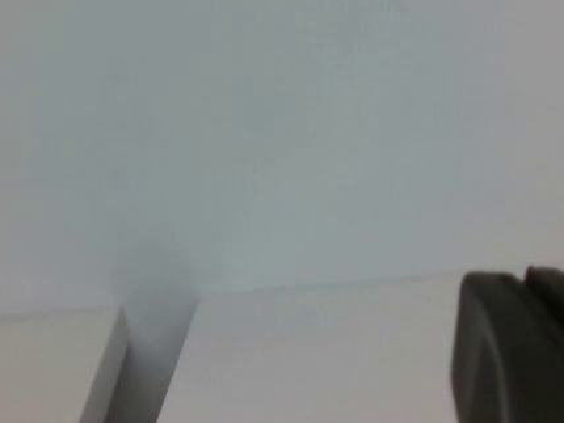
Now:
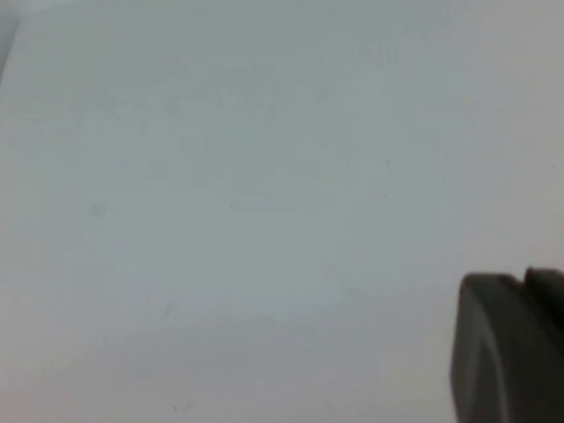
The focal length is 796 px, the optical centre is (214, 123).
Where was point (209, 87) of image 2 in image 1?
[389, 411]
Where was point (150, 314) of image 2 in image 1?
out of view
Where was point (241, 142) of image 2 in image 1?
out of view
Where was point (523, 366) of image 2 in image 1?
on the gripper
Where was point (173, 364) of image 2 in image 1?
out of view
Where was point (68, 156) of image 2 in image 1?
out of view
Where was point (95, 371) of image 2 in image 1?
out of view
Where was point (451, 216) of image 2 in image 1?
out of view
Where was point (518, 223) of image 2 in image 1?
out of view
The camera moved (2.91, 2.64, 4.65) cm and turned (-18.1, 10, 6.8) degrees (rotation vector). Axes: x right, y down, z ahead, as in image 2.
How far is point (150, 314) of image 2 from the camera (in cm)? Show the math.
Same point in image 1: out of view, so can't triangulate
Depth by eye ≈ 34.3 cm
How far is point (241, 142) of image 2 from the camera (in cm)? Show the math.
Same point in image 1: out of view, so can't triangulate
Depth by eye ≈ 41.6 cm
